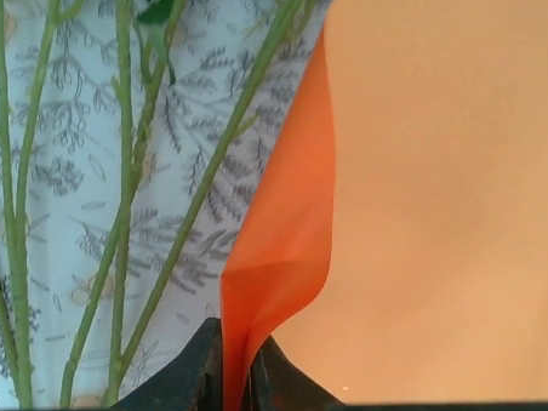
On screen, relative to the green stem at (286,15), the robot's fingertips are lower.
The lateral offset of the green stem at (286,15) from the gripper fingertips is 2.5 centimetres right.
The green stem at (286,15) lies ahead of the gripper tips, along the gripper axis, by 17.8 centimetres.
